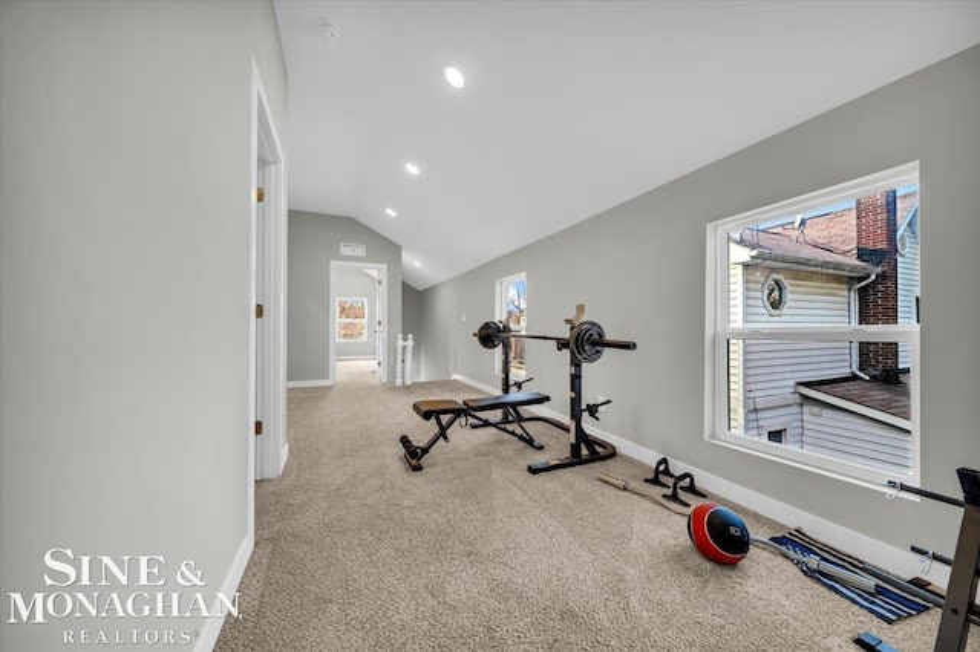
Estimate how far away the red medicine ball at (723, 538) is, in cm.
171.1
